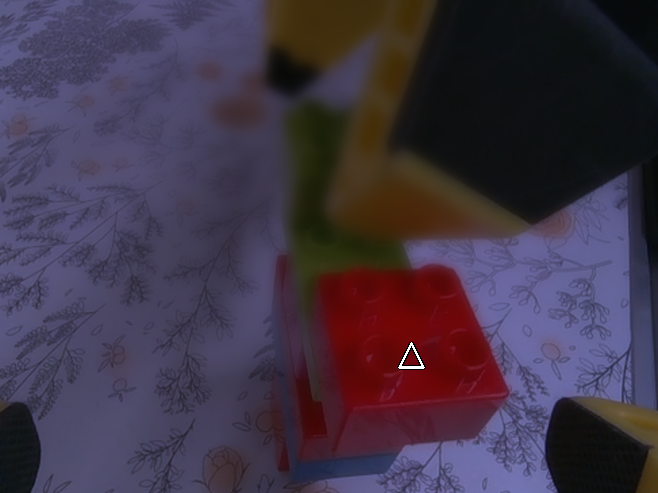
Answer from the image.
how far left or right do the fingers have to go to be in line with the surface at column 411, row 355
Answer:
Right 2.4 centimeters.
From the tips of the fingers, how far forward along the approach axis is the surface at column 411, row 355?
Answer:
1.3 centimeters.
